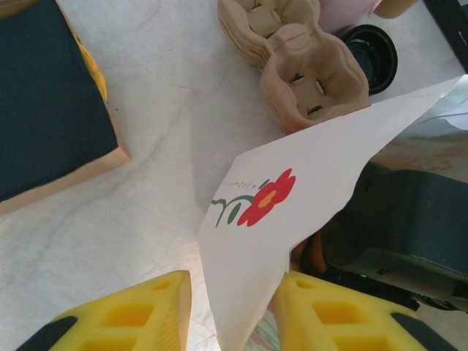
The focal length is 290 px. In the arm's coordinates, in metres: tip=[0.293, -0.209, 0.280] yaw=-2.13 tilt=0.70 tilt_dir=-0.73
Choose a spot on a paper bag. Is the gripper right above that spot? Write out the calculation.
Paper bag: pixel (61, 137)
Going straight down, the gripper lands at: (200, 255)
Offset right in the image ≈ -0.155 m
Offset up in the image ≈ 0.126 m
Image right, in the arm's axes = (cos(yaw), sin(yaw)) = (cos(-2.13), sin(-2.13)) = (-0.531, -0.848)
Image up, in the arm's axes = (-sin(yaw), cos(yaw)) = (0.848, -0.531)
Move = offset right * image right + offset up * image up = -0.155 * (-0.531, -0.848) + 0.126 * (0.848, -0.531) = (0.189, 0.065) m
New position = tip + move = (0.293, -0.209) + (0.189, 0.065) = (0.482, -0.144) m
Length of the move = sqrt(0.189^2 + 0.065^2) = 0.200 m
Lined up (within 0.02 m)? 0.200 >= 0.02, so no
